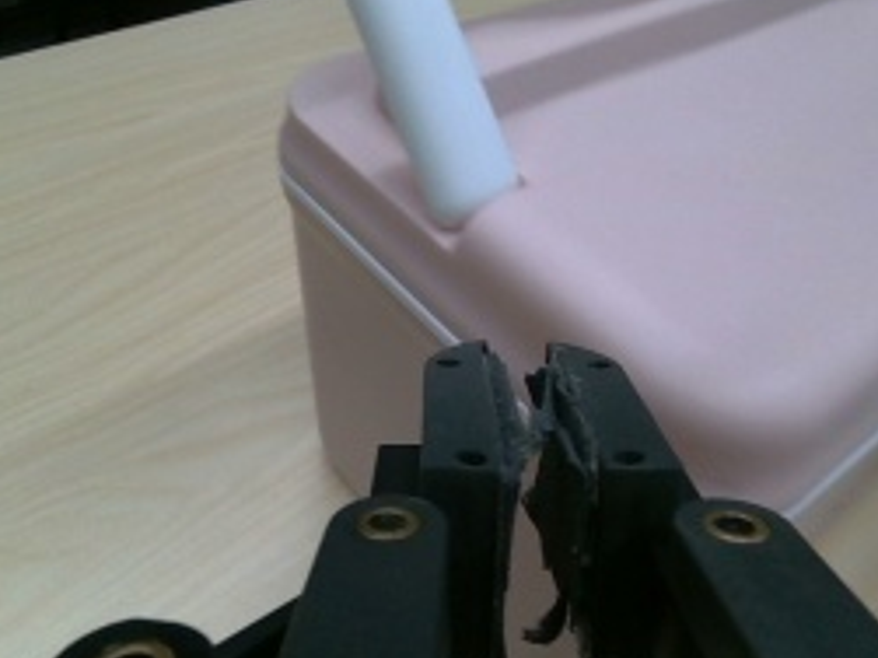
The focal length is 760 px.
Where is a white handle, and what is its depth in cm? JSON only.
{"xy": [439, 103], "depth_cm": 14.6}
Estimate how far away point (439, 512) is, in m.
0.074
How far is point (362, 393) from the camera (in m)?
0.223
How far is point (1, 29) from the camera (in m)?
1.697
